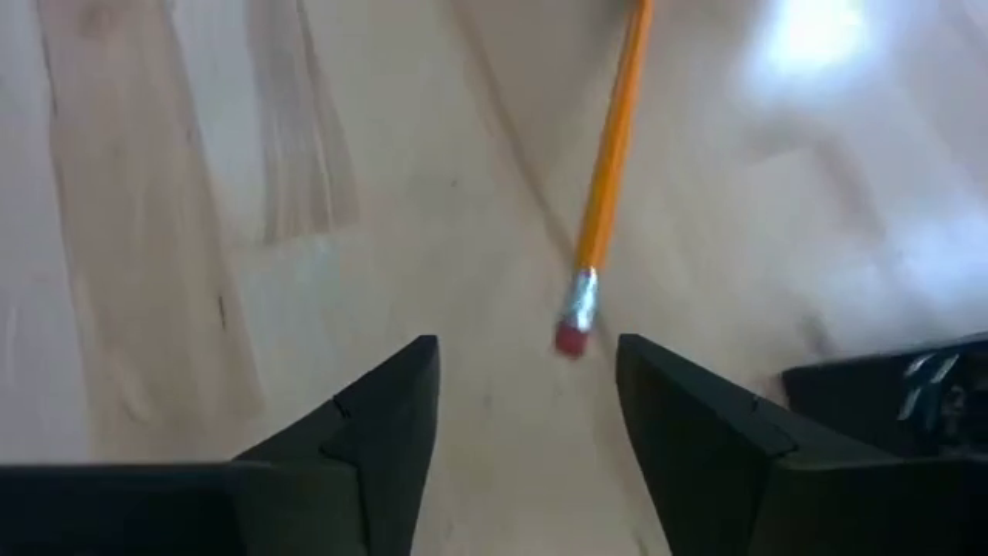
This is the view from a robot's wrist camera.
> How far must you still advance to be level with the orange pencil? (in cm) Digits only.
4.9
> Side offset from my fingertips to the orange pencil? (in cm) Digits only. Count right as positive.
1.6
